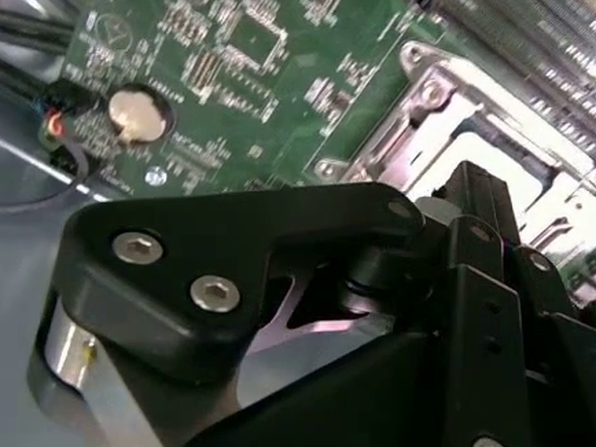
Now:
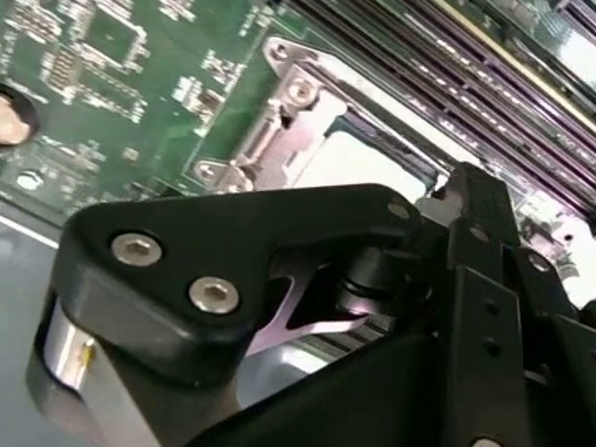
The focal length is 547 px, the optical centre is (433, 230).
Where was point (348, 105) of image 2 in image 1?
[477, 107]
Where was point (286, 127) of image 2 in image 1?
[414, 127]
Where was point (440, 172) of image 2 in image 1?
[555, 174]
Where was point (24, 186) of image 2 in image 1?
[148, 181]
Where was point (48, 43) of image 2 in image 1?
[193, 45]
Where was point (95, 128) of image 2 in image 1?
[225, 127]
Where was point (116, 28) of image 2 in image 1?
[259, 31]
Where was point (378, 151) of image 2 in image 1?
[502, 152]
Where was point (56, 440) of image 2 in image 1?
hidden
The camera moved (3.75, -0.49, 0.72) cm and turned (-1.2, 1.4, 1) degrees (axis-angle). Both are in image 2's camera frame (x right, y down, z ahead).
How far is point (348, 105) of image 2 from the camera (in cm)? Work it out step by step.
Match in image 1: (477, 107)
Lens distortion: small
With the camera's turn undone = (477, 107) rotated by (1.2, -1.4, -1) degrees = (461, 94)
Parallax in x = 461 - 348 = 113 px
Pixels from centre = 461 - 433 = 28 px
Depth = (focal length * move right - pixels from centre * move ahead) / parallax = (547 * 3.75 - 28 * 0.72) / 113 = (2051.25 - 20.16) / 113 = 2031.09 / 113 = 18.0 cm
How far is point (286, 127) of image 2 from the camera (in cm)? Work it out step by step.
Match in image 1: (414, 127)
Lens distortion: small
With the camera's turn undone = (414, 127) rotated by (1.2, -1.4, -1) degrees = (399, 115)
Parallax in x = 399 - 286 = 113 px
Pixels from centre = 399 - 433 = -34 px
Depth = (focal length * move right - pixels from centre * move ahead) / parallax = (547 * 3.75 - (-34) * 0.72) / 113 = (2051.25 - (-24.48)) / 113 = 2075.73 / 113 = 18.4 cm
